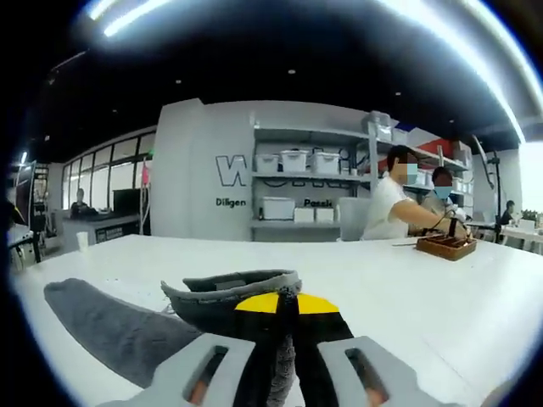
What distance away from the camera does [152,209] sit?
227.3 centimetres

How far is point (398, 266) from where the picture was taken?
0.52 m

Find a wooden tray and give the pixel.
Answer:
[446,246]

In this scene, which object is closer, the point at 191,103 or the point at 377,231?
the point at 377,231

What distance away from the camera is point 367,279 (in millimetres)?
460

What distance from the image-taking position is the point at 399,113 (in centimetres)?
253.0

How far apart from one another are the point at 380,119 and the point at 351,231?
71.36 inches

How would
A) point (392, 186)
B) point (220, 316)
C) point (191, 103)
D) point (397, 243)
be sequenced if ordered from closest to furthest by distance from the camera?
point (220, 316) → point (397, 243) → point (392, 186) → point (191, 103)

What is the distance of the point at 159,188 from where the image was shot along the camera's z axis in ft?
7.51

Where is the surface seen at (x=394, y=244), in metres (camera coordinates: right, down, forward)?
(0.614, 0.179, 0.831)

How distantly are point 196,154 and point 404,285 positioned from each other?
2843mm

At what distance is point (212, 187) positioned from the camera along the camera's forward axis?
8.242ft

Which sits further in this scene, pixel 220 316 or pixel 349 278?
pixel 349 278

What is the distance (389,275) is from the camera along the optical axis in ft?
1.53

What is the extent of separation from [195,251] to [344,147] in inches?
102.93

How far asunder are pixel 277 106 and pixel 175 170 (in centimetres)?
187.0

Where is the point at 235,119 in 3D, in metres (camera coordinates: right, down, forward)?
(-0.714, -1.431, 2.476)

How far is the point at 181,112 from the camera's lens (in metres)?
2.25
